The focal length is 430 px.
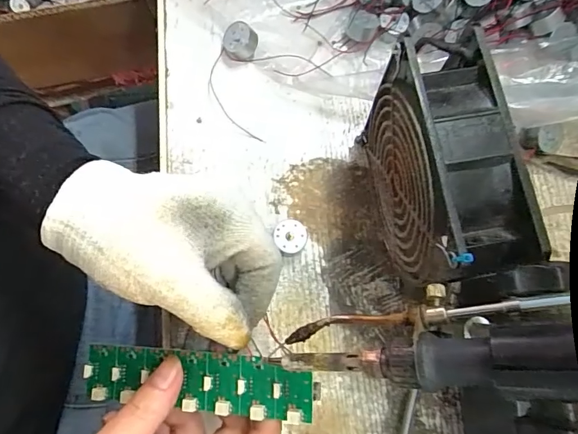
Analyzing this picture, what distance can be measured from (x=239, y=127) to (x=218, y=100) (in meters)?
0.03

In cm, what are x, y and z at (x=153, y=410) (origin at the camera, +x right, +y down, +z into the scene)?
(-6.9, 9.9, 21.9)

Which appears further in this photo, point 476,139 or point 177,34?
point 177,34

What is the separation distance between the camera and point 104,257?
0.655ft

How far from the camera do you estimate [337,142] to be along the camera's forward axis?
325 mm

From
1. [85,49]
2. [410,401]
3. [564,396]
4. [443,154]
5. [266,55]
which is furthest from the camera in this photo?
[85,49]

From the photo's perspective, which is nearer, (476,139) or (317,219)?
(476,139)

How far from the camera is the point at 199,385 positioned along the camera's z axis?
0.773ft

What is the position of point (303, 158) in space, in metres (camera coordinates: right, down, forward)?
(0.011, -0.043, 0.320)

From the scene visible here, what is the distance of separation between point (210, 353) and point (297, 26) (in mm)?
256

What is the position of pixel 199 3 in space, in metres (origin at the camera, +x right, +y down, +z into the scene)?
(-0.072, -0.173, 0.346)

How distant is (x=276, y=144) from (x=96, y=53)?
44.7 cm

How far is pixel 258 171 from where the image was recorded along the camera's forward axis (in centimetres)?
31.8

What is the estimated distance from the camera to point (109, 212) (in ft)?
0.68

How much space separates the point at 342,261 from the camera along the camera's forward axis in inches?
11.97

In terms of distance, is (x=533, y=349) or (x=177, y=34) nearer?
(x=533, y=349)

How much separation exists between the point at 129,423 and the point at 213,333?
0.06 meters

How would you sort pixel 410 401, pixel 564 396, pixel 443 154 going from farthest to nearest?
pixel 410 401 → pixel 443 154 → pixel 564 396

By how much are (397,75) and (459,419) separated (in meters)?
0.22

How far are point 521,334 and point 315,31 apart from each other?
0.889 feet

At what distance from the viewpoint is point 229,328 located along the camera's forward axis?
0.682 feet

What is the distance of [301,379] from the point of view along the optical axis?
0.22 metres

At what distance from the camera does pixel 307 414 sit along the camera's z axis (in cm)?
21.7
